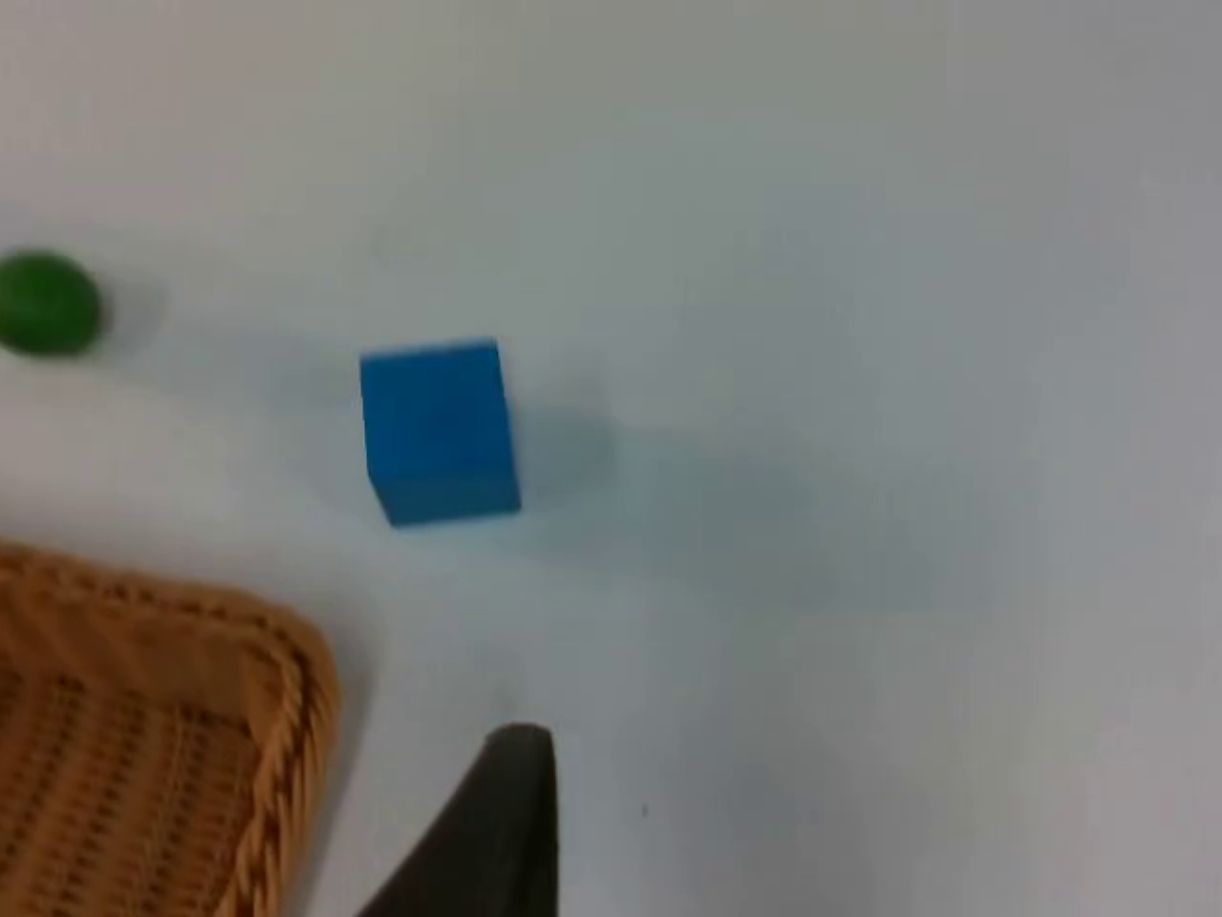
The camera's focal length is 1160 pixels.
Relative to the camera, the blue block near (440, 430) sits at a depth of 39.7 centimetres.
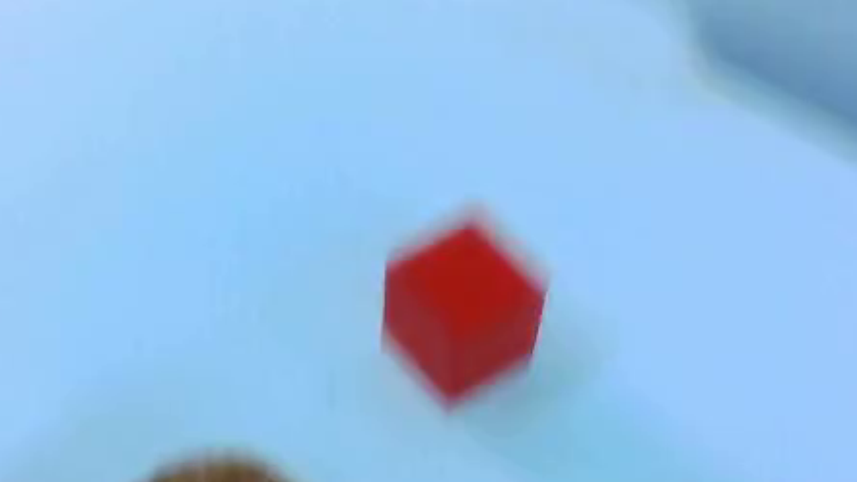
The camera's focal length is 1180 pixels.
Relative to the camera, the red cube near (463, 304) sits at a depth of 47.4 centimetres.
